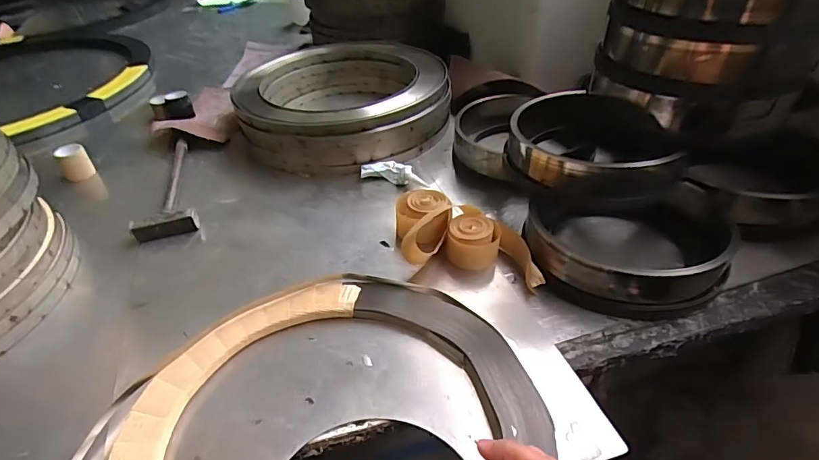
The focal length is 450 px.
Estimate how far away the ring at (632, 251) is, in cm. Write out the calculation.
Edge pixels: (522, 234), (740, 240)
Actual size ≈ 20.9 cm
Size in pixels = √((740 − 522)² + (240 − 234)²) = 218 px
Distance = focal length × actual size ÷ size in pixels = 450 × 20.9 ÷ 218 = 43.1 cm
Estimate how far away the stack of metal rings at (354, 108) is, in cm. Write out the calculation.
Edge pixels: (233, 109), (451, 98)
Actual size ≈ 33.6 cm
Size in pixels = √((451 − 233)² + (109 − 98)²) = 218 px
Distance = focal length × actual size ÷ size in pixels = 450 × 33.6 ÷ 218 = 69.4 cm
